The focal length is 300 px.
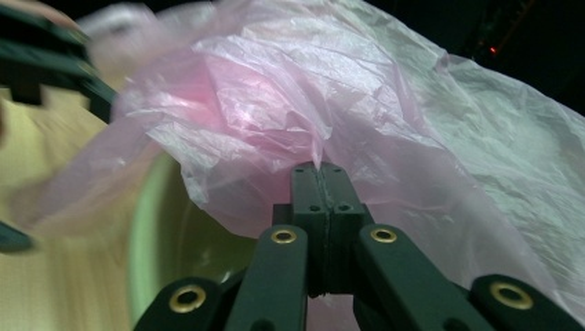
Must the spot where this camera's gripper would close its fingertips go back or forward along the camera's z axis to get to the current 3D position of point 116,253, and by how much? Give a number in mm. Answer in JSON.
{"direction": "forward", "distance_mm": 168}

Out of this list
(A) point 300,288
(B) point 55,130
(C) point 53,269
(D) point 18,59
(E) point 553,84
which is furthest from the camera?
(E) point 553,84

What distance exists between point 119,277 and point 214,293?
0.26 m

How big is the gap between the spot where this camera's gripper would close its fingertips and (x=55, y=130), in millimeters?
395

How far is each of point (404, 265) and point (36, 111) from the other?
486 mm

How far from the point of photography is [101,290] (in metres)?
0.26

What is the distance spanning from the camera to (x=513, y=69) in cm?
159.3

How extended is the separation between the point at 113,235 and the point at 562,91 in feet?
5.79

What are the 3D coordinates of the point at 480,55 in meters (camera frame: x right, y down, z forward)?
(1.096, -0.636, 1.728)

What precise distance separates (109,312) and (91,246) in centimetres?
6.8

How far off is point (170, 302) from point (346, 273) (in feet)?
0.14

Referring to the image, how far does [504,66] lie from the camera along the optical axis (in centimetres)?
167.3

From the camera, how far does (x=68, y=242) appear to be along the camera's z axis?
0.918 feet

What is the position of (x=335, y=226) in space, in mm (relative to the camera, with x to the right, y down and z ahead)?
(11, 16, 77)

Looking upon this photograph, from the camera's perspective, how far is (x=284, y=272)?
59mm

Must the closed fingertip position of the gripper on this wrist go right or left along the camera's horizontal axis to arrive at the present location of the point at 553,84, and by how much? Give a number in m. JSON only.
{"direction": "right", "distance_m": 1.166}

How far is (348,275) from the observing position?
7.7cm

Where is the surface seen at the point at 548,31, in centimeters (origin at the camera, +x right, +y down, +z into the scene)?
(121.5, -63.7, 141.3)

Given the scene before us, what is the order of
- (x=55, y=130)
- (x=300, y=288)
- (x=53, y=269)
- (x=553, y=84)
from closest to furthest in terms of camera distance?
(x=300, y=288) → (x=53, y=269) → (x=55, y=130) → (x=553, y=84)

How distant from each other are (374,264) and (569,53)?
1.77 m

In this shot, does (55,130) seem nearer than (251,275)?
No

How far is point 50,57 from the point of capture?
0.591 feet

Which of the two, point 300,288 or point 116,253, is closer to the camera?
point 300,288

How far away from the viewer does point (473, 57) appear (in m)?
1.70

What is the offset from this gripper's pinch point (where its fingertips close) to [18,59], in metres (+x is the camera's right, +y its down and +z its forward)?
(-0.163, -0.066, 0.056)

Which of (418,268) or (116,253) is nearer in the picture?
(418,268)

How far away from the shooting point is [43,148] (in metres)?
0.35
